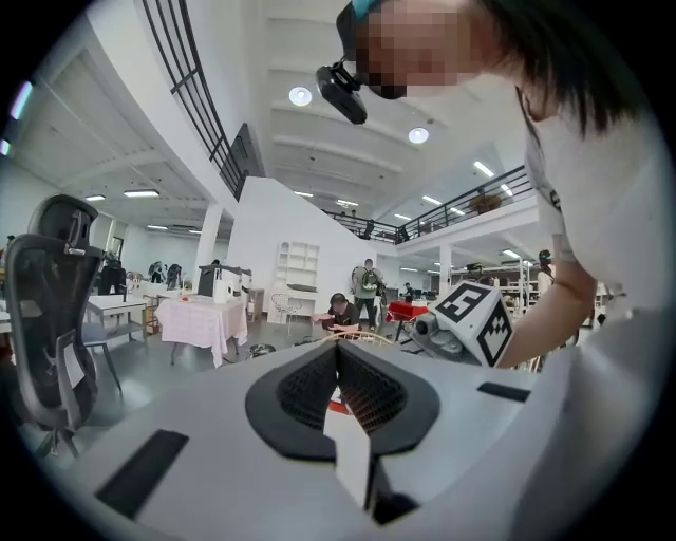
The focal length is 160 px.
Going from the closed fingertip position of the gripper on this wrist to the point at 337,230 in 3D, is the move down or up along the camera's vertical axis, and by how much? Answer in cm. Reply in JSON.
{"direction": "up", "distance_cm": 98.6}

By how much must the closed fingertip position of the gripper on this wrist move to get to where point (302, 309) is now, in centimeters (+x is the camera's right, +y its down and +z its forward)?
(-75.6, 89.0, 332.3)

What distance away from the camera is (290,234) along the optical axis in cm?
378.0

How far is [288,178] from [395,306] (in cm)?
672.4

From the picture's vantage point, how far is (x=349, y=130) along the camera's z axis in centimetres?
421.4

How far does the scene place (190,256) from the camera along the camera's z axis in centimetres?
425.8

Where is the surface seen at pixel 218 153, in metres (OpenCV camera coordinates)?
(-2.287, -2.193, 2.272)

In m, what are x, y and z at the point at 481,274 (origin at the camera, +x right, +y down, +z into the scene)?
(3.142, 0.163, 2.756)

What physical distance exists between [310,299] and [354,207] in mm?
6074

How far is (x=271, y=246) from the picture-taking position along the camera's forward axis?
3.65m

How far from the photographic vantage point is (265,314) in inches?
135.93

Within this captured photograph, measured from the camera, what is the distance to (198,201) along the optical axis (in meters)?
2.84

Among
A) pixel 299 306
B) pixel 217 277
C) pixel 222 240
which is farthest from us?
pixel 222 240

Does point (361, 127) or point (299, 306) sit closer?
point (299, 306)

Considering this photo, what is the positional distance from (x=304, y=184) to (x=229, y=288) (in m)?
6.17

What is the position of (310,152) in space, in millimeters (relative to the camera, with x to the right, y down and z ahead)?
(-956, -4169, 5055)

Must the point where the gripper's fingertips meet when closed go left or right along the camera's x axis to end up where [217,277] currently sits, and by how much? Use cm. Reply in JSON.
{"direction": "left", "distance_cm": 189.7}

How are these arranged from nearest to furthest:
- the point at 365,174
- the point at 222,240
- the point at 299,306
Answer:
the point at 299,306 → the point at 222,240 → the point at 365,174

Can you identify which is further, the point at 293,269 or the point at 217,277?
the point at 293,269

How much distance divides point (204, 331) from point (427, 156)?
7084 mm

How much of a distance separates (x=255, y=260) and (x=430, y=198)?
723.0cm

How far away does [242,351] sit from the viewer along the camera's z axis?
158.8cm

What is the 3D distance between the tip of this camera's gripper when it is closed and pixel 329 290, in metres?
3.76

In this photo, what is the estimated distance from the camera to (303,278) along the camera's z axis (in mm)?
3724

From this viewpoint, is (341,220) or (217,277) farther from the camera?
(341,220)

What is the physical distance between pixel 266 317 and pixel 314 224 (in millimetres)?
2510

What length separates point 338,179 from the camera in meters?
6.39
